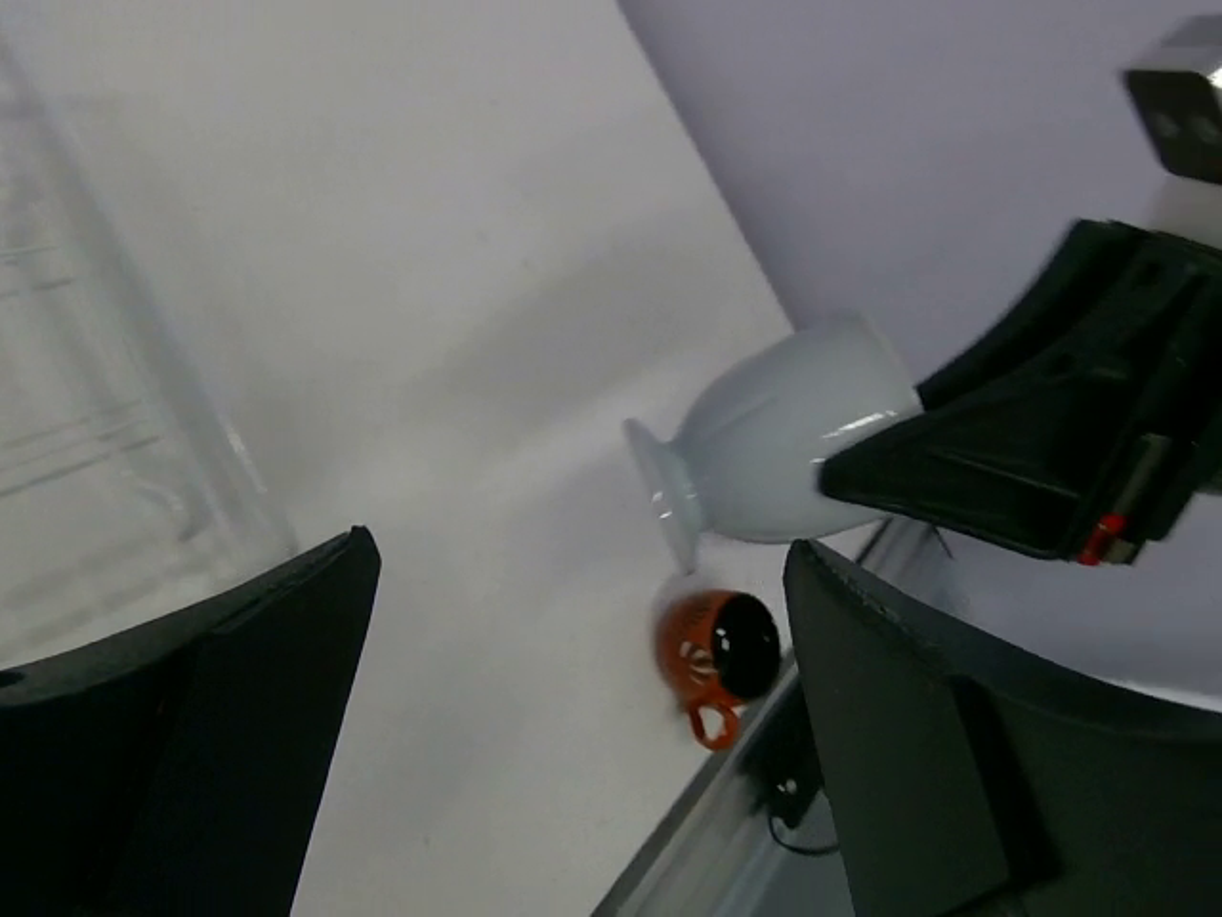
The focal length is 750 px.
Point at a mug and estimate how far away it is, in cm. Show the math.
Position in the image: (718, 640)
Edge pixels: (691, 596), (747, 702)
Span in pixels = sqrt((747 - 691)^2 + (702 - 596)^2) = 120 px
Real span ≈ 7.9 cm
Depth = focal length * real span / span in pixels = 750 * 7.9 / 120 = 49.4 cm
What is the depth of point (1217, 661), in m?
0.696
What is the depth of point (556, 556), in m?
0.499
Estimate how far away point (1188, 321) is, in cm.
20.8
